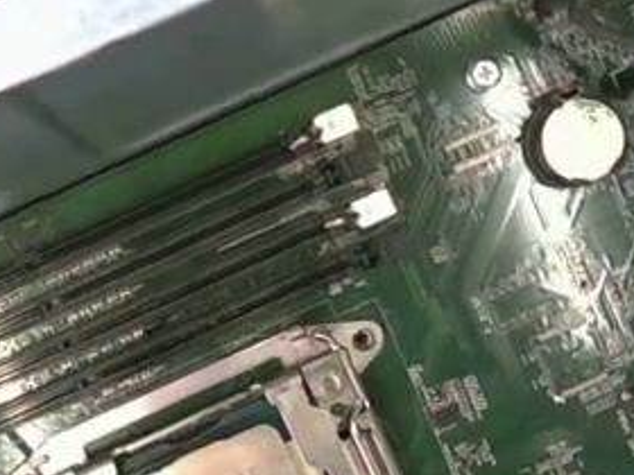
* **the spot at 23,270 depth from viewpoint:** 213 mm
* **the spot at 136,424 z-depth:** 215 mm
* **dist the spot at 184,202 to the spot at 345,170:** 40 mm
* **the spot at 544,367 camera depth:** 230 mm
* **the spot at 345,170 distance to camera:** 208 mm
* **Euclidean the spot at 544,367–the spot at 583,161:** 52 mm
